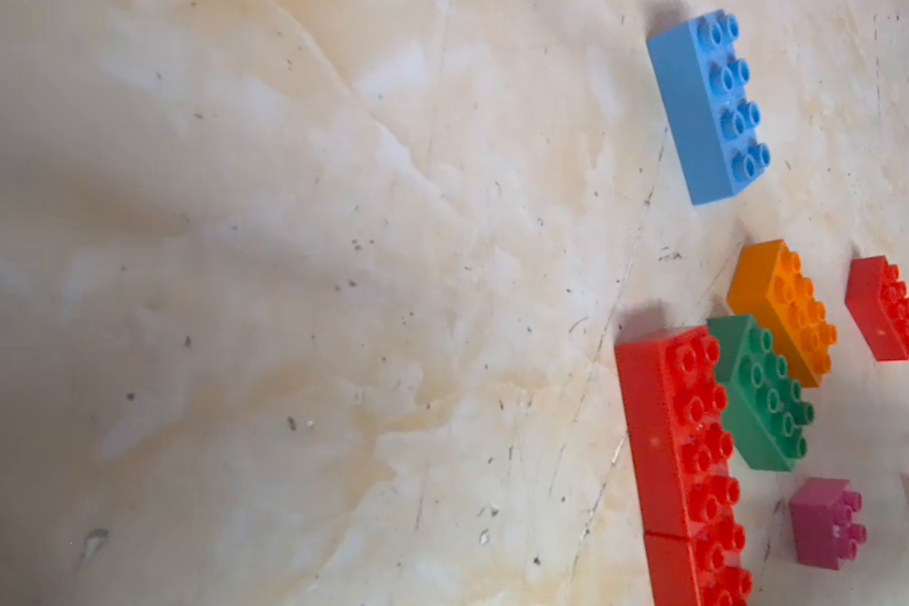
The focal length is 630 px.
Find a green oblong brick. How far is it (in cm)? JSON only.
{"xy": [763, 396], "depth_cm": 25.0}
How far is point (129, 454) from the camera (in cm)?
11.5
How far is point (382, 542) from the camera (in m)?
0.151
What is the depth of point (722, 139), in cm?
24.4
